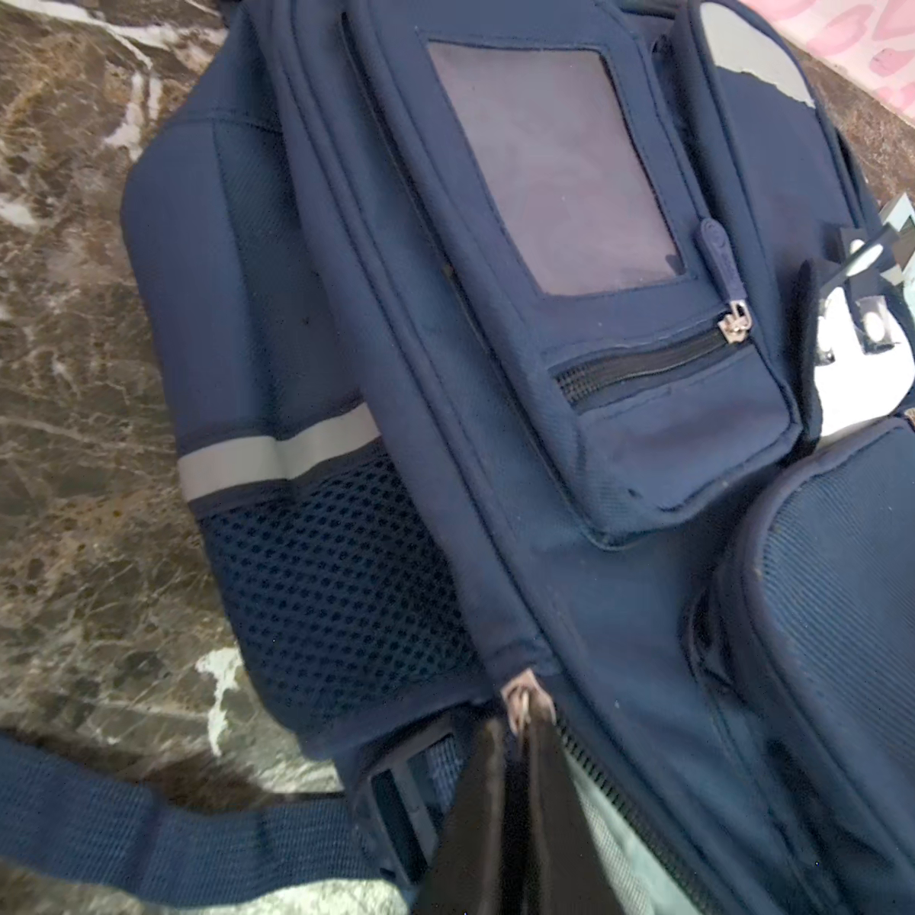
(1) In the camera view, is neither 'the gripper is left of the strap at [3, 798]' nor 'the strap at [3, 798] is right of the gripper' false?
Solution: No.
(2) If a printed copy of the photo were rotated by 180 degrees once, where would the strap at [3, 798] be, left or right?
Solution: Right.
